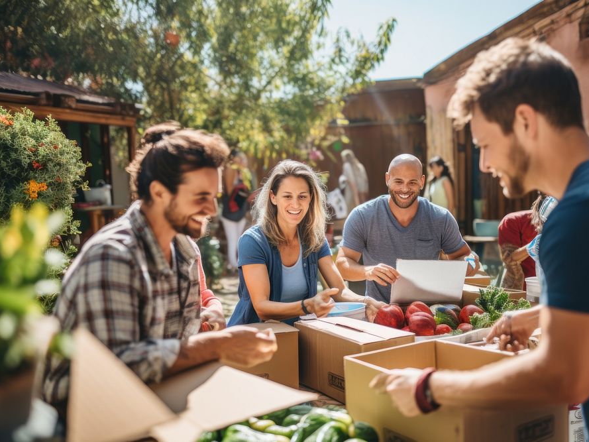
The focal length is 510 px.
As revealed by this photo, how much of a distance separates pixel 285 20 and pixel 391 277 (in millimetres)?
7115

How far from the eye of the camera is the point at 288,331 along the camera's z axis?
2207 mm

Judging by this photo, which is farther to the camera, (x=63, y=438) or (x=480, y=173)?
(x=480, y=173)

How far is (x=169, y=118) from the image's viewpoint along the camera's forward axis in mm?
8955

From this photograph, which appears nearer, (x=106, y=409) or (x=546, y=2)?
(x=106, y=409)

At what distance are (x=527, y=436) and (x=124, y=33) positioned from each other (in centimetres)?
872

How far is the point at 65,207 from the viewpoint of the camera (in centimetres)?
461

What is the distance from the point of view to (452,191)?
6.70 meters

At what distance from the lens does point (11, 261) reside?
80 centimetres

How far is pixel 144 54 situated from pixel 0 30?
2143mm

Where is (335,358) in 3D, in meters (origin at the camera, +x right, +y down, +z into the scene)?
(0.17, 0.56, 2.07)

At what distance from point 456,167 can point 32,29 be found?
7.23m

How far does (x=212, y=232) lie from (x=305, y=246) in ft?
24.5

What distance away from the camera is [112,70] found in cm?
847

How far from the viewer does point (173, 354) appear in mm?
1410

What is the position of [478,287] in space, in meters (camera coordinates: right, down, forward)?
(1.13, 0.41, 3.09)

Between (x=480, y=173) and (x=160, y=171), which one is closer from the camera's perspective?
(x=160, y=171)

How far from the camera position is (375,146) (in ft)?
40.7

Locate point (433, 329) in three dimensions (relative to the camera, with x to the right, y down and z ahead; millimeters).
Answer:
(670, 523, 2435)

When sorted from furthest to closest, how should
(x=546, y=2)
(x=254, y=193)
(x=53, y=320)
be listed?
(x=254, y=193) > (x=546, y=2) > (x=53, y=320)

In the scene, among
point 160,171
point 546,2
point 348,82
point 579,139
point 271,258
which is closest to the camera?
point 579,139

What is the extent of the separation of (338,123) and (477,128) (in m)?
9.32

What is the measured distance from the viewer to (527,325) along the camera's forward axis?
1843 mm
